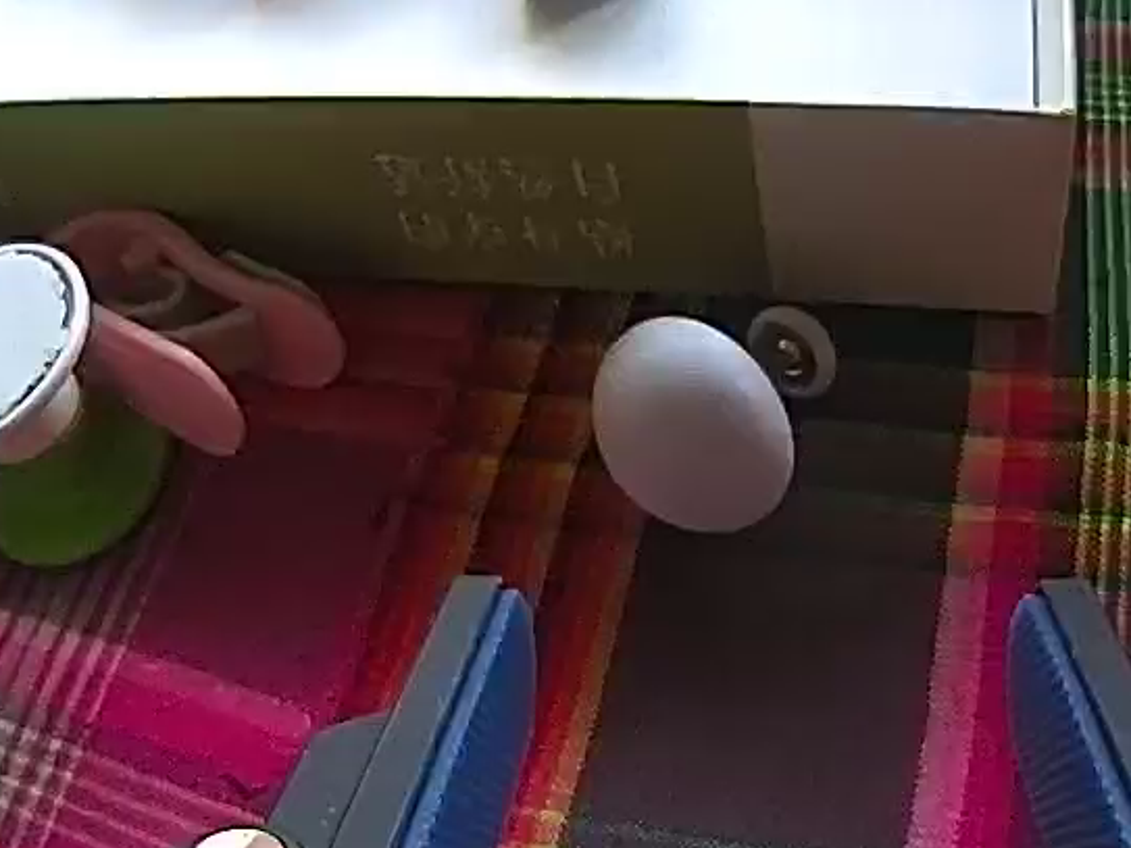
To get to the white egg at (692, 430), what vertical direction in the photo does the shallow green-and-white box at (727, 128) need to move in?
down
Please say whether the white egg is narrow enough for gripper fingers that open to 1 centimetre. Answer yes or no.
no
